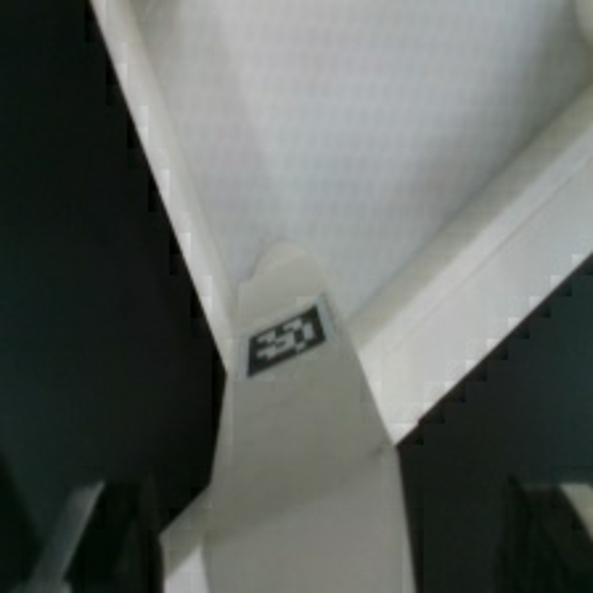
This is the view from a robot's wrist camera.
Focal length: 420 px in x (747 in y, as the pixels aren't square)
Depth to the spot at pixel [183, 469], please.
(A) 13.6 in
(B) 7.9 in
(B) 7.9 in
What's the depth to the spot at pixel [186, 530]?
(A) 7.5 in
(B) 20.7 in
(C) 10.5 in
(D) 14.8 in
(A) 7.5 in
What's the as-the-crow-flies distance from the spot at pixel [99, 255] to the spot at pixel [186, 530]?
(A) 3.1 in
(B) 14.8 in
(C) 32.2 in
(D) 6.8 in
(A) 3.1 in
Find out if the spot at pixel [99, 255] is farther than 10 in from the camera
(A) Yes
(B) No
(B) No
the depth at the spot at pixel [485, 170]?
(A) 4.9 in
(B) 3.2 in
(C) 7.5 in
(D) 2.0 in
(C) 7.5 in
Please report the distance between the lens and the spot at pixel [38, 297].
(A) 3.1 in
(B) 4.7 in
(C) 7.3 in
(C) 7.3 in
Estimate depth: the spot at pixel [385, 451].
(A) 1.2 in
(B) 2.6 in
(C) 5.4 in
(D) 0.6 in
(B) 2.6 in
